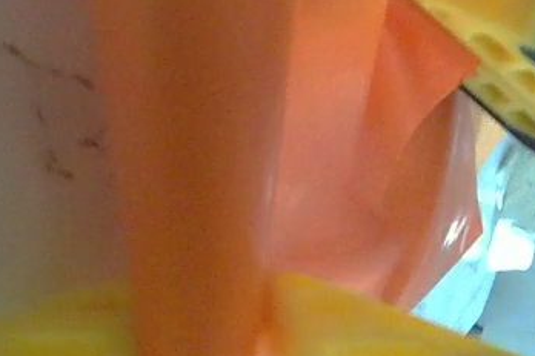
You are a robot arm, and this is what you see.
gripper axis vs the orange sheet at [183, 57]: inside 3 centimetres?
nope
